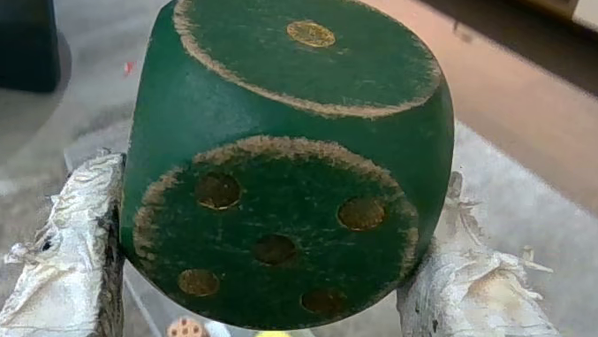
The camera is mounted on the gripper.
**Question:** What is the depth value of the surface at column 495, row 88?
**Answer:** 1369 mm.

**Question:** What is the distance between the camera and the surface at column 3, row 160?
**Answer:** 1092 mm.

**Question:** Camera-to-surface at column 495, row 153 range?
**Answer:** 1188 mm.

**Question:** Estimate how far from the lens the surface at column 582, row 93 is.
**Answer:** 1371 mm.

